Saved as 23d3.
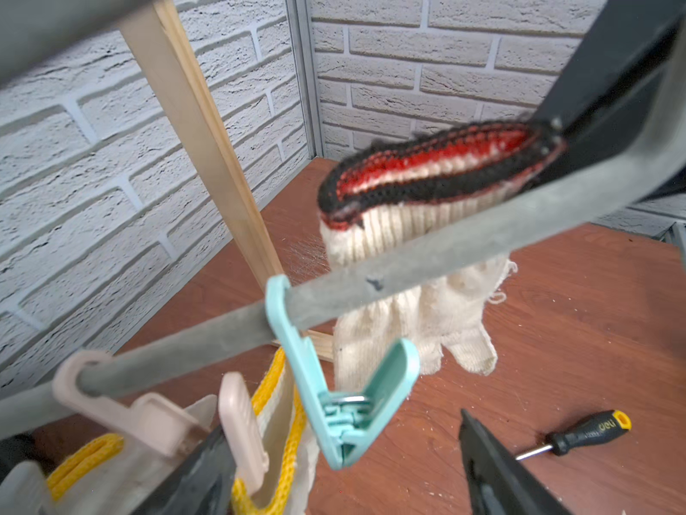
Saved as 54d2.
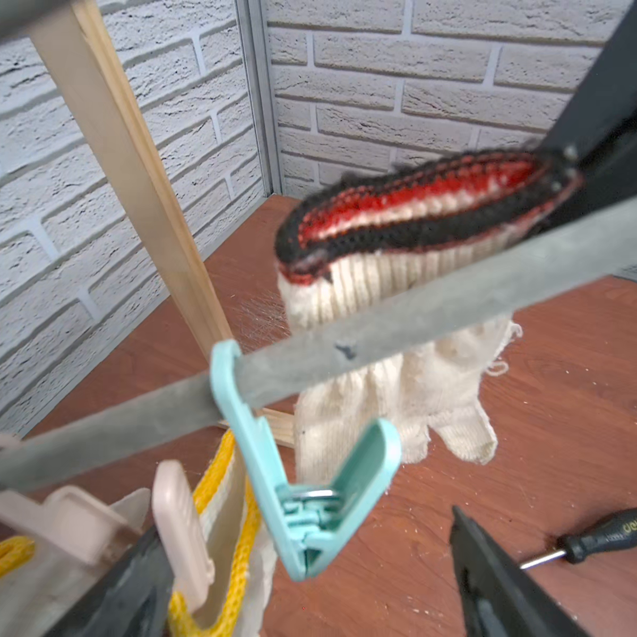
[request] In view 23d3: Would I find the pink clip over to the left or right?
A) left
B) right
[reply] A
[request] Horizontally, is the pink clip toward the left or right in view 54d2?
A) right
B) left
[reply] B
